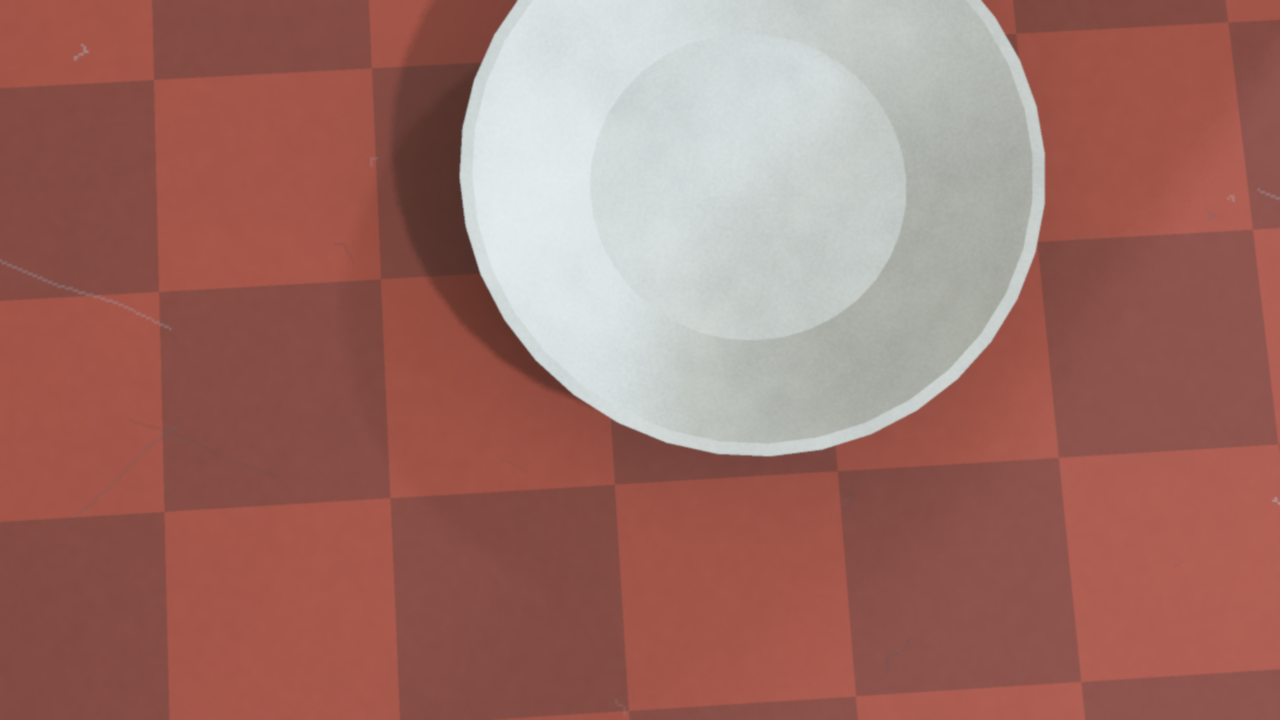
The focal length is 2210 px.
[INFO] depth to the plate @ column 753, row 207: 0.558 m
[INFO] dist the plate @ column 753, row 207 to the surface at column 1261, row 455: 0.141 m
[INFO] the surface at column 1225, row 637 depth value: 0.545 m
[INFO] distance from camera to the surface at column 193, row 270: 0.556 m
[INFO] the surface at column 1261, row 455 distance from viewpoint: 0.553 m
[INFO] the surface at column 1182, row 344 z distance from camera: 0.558 m
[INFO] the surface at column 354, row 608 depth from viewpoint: 0.541 m
